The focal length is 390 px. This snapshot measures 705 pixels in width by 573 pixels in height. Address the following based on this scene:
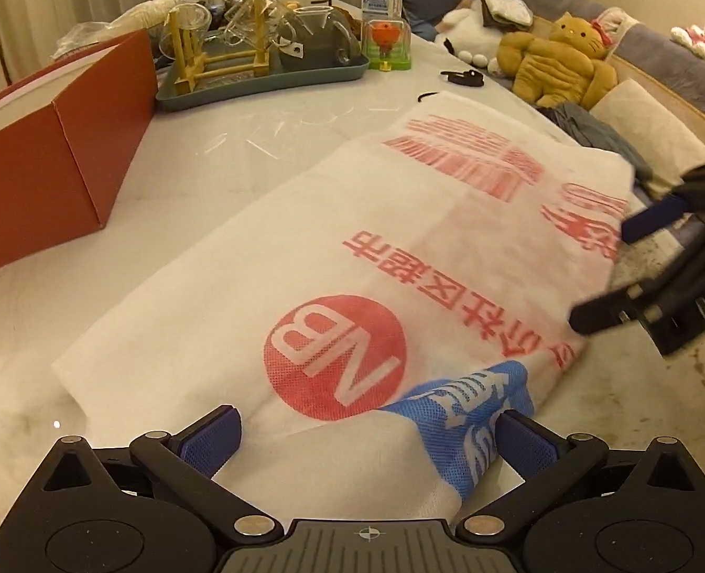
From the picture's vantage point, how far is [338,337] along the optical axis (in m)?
0.17

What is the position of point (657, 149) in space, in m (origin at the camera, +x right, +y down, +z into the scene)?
(0.873, -0.423, 0.829)

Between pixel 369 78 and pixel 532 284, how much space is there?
340mm

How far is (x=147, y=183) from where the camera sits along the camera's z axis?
0.916ft

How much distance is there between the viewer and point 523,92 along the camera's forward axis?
4.118ft

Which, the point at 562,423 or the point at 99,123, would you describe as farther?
the point at 99,123

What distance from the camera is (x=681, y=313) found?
0.11 metres

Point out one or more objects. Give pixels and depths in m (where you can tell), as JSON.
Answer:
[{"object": "marble table", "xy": [244, 129], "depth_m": 0.331}, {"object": "green toy case", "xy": [388, 42], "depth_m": 0.425}, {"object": "red box", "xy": [44, 176]}, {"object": "white shopping bag", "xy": [369, 228], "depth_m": 0.225}]

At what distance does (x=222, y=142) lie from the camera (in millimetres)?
315

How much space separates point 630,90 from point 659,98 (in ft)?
0.34

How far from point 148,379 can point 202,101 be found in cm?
33.6

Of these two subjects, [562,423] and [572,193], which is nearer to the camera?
[562,423]

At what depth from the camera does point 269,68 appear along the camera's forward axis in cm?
41.3

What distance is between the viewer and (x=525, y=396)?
151 mm

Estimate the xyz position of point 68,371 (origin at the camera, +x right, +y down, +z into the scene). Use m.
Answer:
(-0.150, 0.041, 0.163)

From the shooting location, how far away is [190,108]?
37.8cm

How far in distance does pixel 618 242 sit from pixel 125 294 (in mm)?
324
